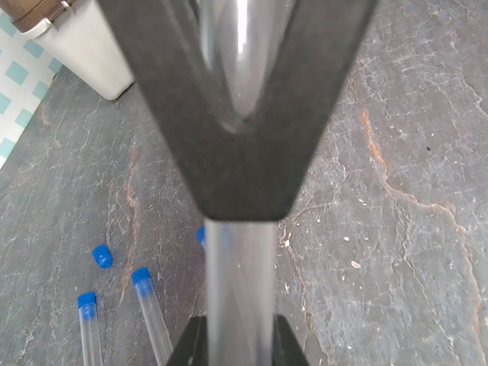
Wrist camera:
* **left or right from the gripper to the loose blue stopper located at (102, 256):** left
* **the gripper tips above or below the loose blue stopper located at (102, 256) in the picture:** below
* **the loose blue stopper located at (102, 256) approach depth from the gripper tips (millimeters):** 173
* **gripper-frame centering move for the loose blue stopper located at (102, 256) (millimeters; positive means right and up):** [-137, -129]
